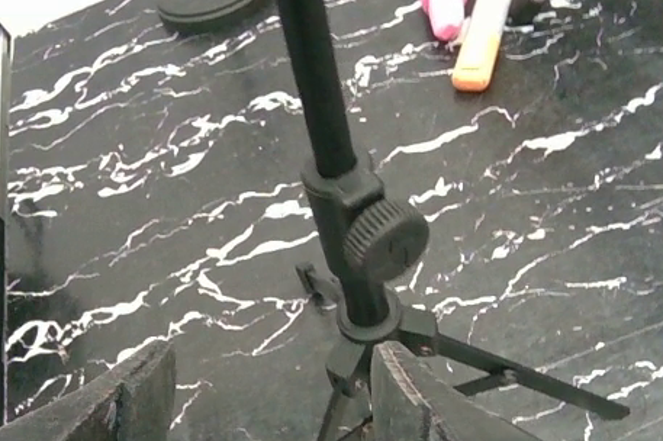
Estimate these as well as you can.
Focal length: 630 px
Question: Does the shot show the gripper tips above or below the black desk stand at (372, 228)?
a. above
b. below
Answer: b.

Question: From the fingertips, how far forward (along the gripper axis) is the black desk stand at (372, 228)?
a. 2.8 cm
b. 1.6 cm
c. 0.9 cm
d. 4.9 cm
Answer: d.

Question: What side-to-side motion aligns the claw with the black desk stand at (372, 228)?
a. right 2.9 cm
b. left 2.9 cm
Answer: a.

